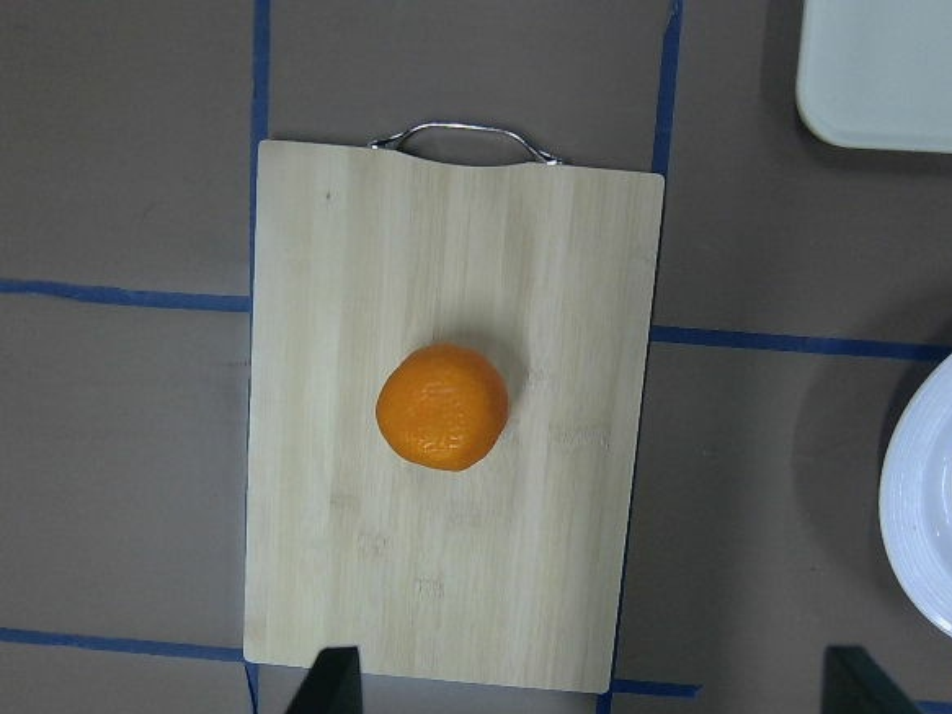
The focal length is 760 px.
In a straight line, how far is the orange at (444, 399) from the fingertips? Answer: Around 25.2 centimetres.
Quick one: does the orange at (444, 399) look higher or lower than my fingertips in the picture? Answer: Higher.
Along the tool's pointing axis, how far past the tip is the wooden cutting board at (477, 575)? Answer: Around 31.6 centimetres.
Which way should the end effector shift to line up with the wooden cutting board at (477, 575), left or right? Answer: Left.
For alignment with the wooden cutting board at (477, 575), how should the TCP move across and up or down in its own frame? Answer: 4.6 centimetres to the left, 9.4 centimetres down.
